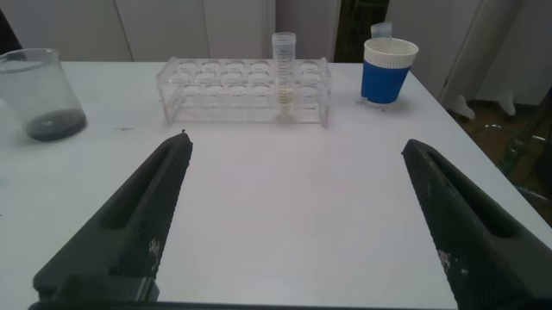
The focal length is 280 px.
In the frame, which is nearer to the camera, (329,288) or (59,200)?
(329,288)

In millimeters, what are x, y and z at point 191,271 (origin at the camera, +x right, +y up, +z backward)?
(-72, -99, -245)

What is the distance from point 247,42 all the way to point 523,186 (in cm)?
134.1

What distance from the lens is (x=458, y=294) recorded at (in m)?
0.08

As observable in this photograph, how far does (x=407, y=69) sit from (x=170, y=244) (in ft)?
1.31

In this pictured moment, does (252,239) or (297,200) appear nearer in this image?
(252,239)

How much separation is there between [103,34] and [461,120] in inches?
79.16

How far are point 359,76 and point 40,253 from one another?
0.54m

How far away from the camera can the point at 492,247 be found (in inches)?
2.82

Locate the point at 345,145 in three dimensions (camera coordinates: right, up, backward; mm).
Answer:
(96, 17, -377)

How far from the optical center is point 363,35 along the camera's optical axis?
269.2cm

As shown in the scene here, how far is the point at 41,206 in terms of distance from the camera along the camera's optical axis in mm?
299

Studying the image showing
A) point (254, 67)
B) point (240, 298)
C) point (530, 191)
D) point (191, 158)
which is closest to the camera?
point (240, 298)

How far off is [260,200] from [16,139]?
0.37 m

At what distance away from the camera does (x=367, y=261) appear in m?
0.25

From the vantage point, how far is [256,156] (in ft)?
1.18

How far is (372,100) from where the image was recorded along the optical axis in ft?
1.49

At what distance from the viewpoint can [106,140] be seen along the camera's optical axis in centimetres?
38.8

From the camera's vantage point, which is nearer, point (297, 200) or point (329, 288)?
point (329, 288)

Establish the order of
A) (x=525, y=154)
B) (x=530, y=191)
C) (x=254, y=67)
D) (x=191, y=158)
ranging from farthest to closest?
(x=525, y=154), (x=530, y=191), (x=254, y=67), (x=191, y=158)

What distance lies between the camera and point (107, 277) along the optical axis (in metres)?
0.06

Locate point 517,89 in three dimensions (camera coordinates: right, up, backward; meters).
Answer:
(1.525, 0.431, -1.737)

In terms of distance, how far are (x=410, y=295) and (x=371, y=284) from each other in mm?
31
